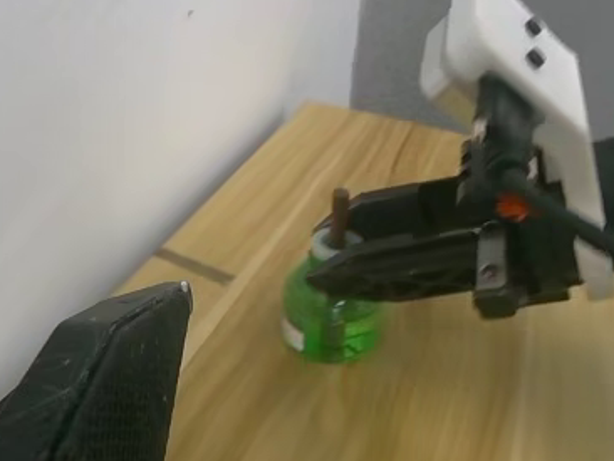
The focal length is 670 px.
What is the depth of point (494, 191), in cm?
17.0
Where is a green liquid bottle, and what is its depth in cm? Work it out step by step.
Location: (327, 329)
Edge pixels: (295, 270), (356, 358)
Span in pixels = √((356 - 295)² + (358 - 270)²) = 107 px
True span ≈ 4.7 cm
Distance from the camera = focal length × true span / span in pixels = 670 × 4.7 / 107 = 29.4 cm
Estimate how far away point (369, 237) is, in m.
0.26
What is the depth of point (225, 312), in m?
0.30
